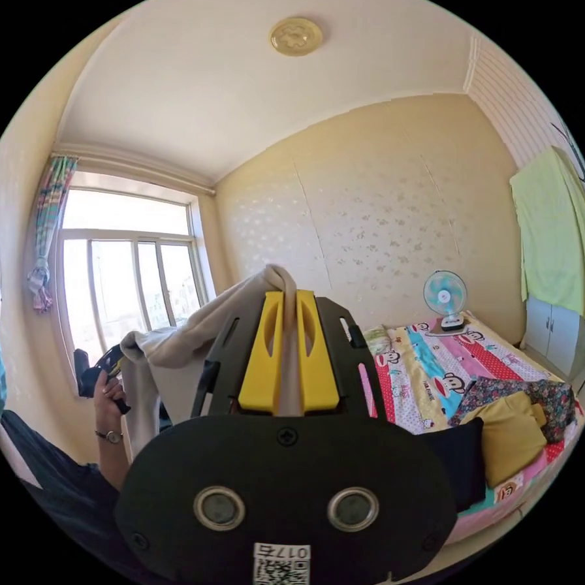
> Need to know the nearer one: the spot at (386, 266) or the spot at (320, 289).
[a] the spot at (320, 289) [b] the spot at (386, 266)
[b]
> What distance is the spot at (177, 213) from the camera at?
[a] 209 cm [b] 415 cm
[a]
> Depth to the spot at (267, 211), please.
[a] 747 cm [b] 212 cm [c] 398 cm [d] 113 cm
[b]
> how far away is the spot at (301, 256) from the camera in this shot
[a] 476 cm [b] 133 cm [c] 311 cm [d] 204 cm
[d]
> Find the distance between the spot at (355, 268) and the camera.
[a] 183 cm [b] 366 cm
[a]
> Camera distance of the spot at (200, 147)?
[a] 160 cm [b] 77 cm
[a]
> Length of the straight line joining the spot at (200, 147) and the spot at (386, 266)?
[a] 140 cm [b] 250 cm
[b]
